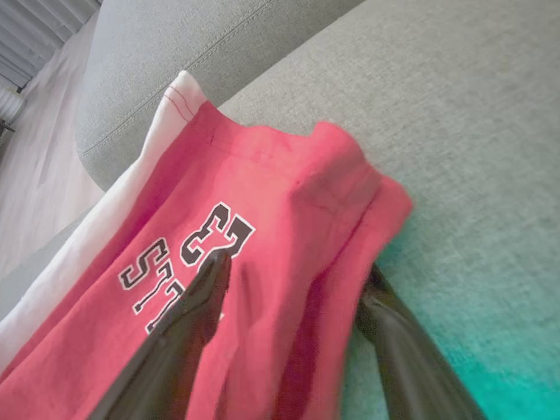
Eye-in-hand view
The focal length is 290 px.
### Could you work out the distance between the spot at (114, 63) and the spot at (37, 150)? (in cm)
Straight line: 182.3 cm.

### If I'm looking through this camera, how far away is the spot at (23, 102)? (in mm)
About 2605 mm.

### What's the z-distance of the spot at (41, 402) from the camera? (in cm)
Close to 10.8 cm.

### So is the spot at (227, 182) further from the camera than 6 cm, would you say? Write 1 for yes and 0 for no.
1

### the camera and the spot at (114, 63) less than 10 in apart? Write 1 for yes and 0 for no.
0

